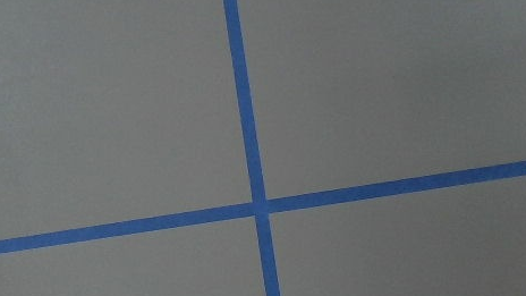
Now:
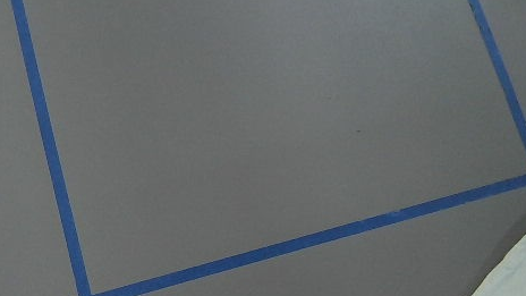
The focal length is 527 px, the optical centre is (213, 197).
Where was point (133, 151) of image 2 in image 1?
[327, 42]
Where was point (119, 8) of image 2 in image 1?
out of view
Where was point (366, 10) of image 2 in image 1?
out of view
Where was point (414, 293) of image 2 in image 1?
out of view
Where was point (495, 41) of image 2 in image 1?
out of view
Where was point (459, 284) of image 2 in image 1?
out of view
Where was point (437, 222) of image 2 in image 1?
out of view
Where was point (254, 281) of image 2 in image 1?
[457, 207]
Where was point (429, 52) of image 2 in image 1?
out of view
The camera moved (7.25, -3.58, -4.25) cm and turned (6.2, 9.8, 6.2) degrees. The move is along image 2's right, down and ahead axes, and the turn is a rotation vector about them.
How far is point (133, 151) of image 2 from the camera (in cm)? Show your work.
Match in image 1: (327, 42)
Lens distortion: small
With the camera's turn undone = (327, 42) rotated by (-6.2, -9.8, -6.2) degrees = (220, 99)
Shift in x = 220 - 133 = 87 px
Pixels from centre = 220 - 213 = 7 px
Depth = (focal length * move right - pixels from centre * move ahead) / shift = (527 * 7.25 - 7 * (-4.25)) / 87 = (3820.75 - (-29.75)) / 87 = 3850.5 / 87 = 44.3 cm
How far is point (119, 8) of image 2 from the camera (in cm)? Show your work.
Match in image 1: out of view, so can't triangulate
Depth: about 46.3 cm
